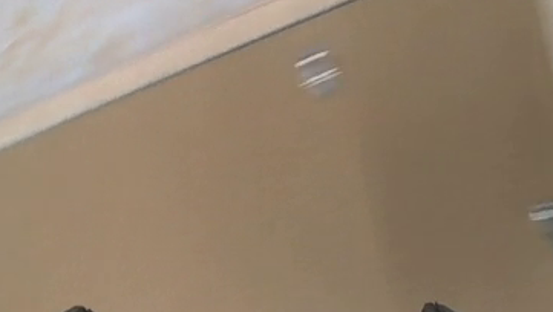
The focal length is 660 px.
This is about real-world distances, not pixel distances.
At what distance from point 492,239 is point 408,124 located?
0.185 feet

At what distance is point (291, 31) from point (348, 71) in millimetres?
34

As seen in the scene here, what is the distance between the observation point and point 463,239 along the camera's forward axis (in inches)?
9.96

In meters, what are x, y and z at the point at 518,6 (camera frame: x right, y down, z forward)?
(0.090, -0.055, 0.251)

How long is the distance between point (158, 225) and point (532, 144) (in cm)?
17.8

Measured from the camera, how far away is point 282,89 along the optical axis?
299mm

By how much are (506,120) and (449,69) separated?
0.030m

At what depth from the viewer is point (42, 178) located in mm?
374

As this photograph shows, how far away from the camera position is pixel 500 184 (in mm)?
248

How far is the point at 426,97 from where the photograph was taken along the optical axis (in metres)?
0.266

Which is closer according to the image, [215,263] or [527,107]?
[527,107]

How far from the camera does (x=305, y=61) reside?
0.967ft

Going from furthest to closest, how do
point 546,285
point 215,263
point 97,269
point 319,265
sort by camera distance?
point 97,269 > point 215,263 > point 319,265 > point 546,285

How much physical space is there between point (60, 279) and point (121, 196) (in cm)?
6.4

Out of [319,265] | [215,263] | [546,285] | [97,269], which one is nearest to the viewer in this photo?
[546,285]

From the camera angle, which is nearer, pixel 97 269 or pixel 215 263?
pixel 215 263

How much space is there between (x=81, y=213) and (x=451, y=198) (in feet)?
0.653

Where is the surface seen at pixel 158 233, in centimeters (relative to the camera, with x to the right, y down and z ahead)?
(-5.9, 3.9, 32.8)

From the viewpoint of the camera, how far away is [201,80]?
1.056 ft

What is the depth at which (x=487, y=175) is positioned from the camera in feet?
0.822

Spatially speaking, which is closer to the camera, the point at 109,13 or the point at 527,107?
the point at 527,107

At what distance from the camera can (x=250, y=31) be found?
1.021 feet

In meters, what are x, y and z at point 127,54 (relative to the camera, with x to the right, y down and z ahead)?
(-0.076, -0.052, 0.348)
